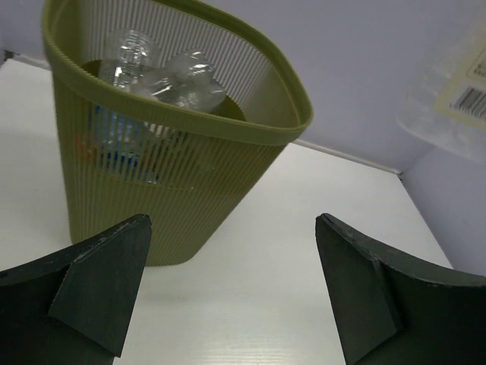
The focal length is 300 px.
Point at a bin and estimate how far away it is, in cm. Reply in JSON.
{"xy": [193, 171], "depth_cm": 28.1}
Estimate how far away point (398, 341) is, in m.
0.07
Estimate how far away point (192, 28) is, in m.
0.39
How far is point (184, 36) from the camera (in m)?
0.40
